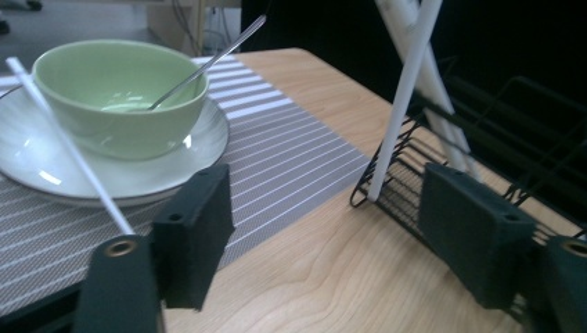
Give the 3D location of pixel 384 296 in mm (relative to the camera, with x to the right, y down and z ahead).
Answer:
(70, 100, 232)

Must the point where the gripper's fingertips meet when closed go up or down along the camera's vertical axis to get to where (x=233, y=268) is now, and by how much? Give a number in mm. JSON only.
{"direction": "down", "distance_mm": 66}

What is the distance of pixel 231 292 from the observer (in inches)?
8.05

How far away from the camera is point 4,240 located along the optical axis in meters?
0.191

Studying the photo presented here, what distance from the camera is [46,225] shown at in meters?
0.204

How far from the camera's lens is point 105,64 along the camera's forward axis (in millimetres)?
268

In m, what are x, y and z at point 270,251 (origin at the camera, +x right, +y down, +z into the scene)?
(-0.019, 0.067, 0.236)

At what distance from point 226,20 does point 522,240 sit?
204.9cm

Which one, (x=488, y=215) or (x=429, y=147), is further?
(x=429, y=147)

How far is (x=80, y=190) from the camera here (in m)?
0.220

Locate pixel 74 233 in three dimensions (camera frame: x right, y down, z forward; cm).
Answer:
(-15.2, 4.6, 20.5)

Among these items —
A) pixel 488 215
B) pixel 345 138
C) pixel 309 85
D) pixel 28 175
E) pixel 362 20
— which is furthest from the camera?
pixel 362 20

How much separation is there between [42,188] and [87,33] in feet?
5.932

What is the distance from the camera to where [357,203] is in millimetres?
303

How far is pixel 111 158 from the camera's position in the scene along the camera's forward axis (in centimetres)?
24.5

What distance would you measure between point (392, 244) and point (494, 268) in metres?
0.213

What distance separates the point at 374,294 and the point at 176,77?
26.1cm

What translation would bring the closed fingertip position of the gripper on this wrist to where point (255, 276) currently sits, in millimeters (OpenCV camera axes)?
(-38, 72, 104)

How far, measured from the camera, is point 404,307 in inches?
9.01

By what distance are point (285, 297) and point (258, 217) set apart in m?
0.072

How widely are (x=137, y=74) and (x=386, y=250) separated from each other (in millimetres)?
283

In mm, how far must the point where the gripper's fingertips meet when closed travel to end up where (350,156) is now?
255

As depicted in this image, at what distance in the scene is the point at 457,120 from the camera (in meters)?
0.196

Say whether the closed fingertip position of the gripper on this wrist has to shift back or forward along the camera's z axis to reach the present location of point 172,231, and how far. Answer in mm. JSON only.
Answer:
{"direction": "back", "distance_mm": 45}

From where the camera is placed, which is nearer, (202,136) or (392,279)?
(392,279)

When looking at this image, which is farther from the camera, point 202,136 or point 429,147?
point 429,147

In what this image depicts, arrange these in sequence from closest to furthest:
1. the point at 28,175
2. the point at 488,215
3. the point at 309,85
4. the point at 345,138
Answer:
1. the point at 488,215
2. the point at 28,175
3. the point at 345,138
4. the point at 309,85
